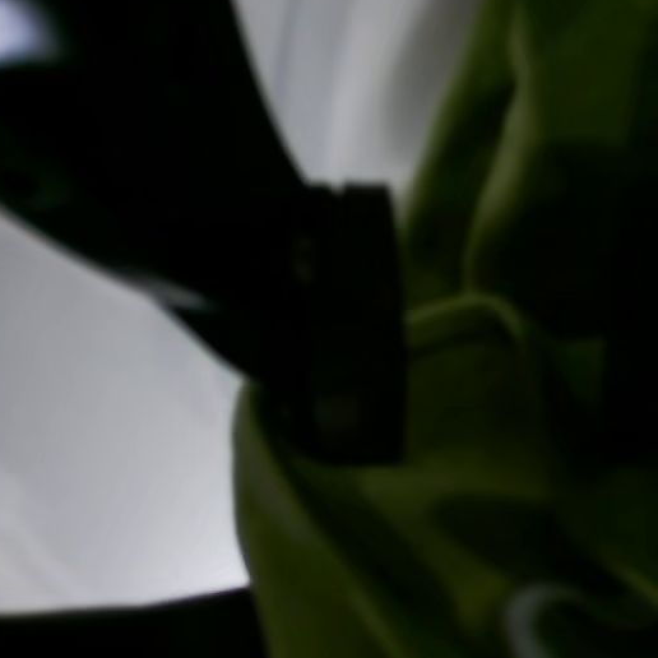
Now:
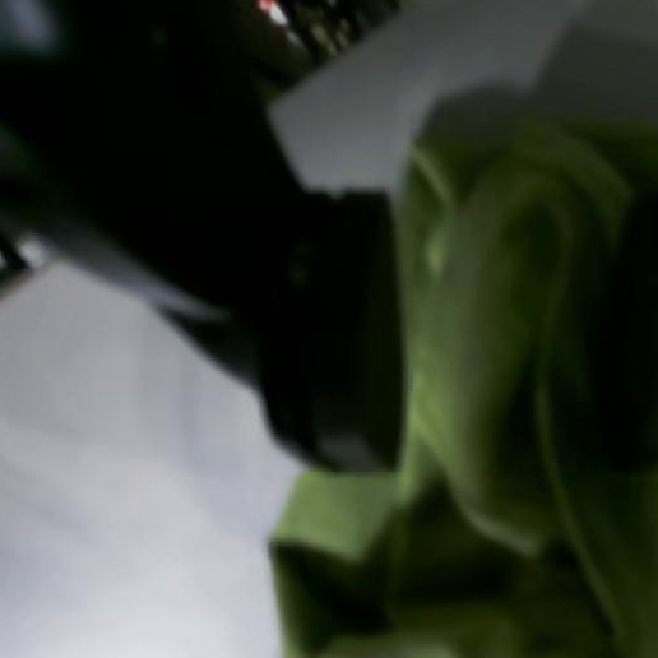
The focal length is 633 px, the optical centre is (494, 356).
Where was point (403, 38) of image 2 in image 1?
out of view
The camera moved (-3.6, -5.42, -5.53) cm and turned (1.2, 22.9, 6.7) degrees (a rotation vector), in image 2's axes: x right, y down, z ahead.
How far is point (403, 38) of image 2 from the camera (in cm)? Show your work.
Same point in image 1: out of view, so can't triangulate
Estimated depth ≈ 17.0 cm
